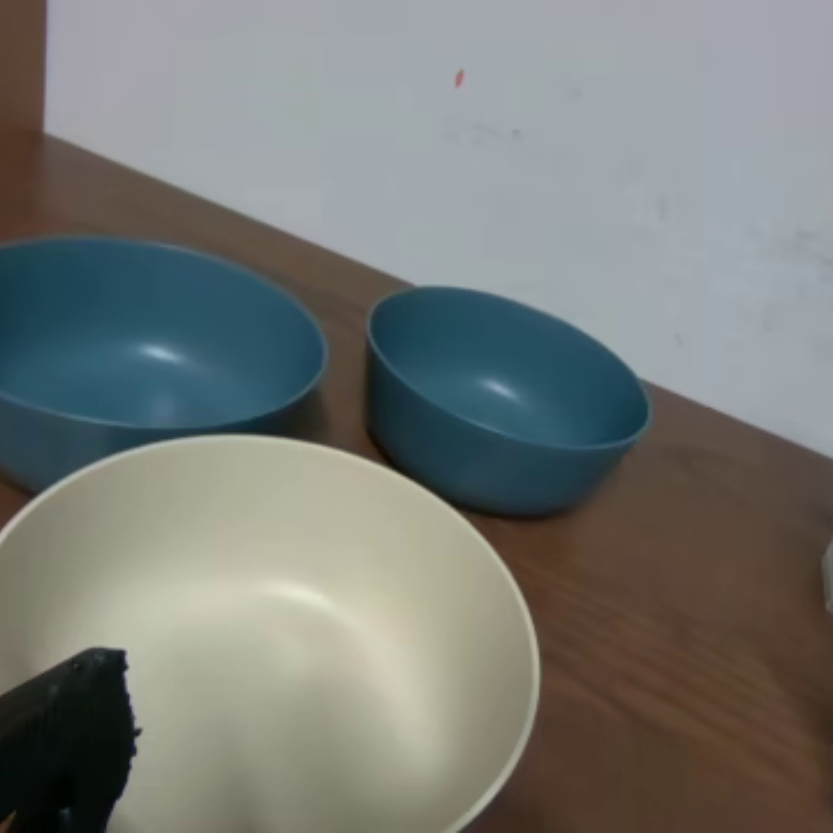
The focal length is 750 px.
<question>Looking down the gripper's axis, how far ahead of the tips is the cream bowl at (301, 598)? Give it in centimetres. A rough figure will do.</question>
<answer>about 17 centimetres</answer>
<question>Give the lateral move that would center the gripper on the cream bowl. Give it in centimetres. A rough figure will do.</question>
<answer>left: 7 centimetres</answer>
